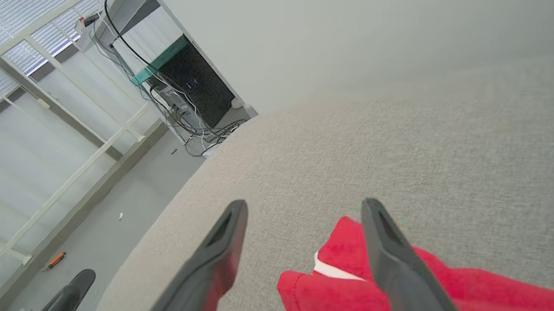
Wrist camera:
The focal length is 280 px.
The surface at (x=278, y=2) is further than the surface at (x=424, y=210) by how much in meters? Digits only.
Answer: 0.448
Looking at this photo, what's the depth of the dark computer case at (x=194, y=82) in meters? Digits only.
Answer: 1.401
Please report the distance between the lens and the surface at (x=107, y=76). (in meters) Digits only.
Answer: 2.310
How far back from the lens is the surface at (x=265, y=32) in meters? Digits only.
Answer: 0.737
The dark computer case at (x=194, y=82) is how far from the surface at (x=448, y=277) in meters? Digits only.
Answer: 1.406
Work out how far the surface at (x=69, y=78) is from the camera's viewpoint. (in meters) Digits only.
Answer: 2.212
